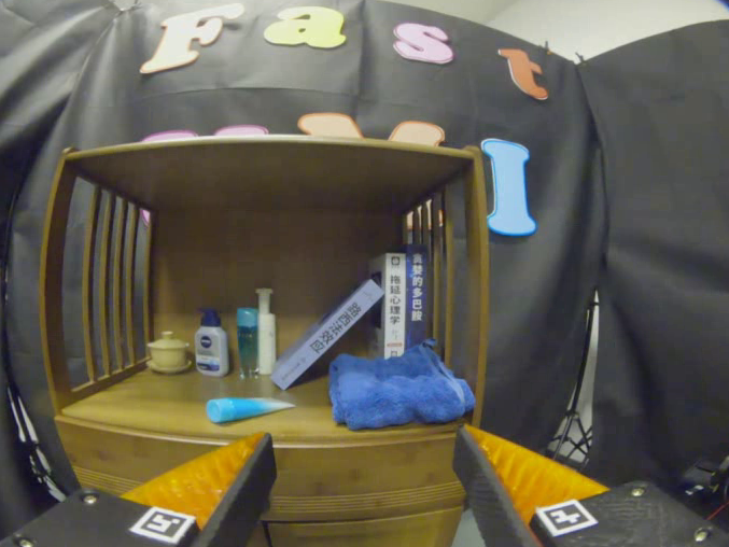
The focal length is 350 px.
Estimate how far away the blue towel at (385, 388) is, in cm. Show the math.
True span ≈ 15.5 cm
Opposite edges: (331, 398), (458, 377)
Span in the image = √((458 - 331)² + (398 - 377)²) = 129 px
Distance from the camera = focal length · true span / span in the image = 350 · 15.5 / 129 = 42.1 cm
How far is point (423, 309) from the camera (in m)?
0.573
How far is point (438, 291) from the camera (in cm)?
54.0
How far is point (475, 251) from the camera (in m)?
0.402
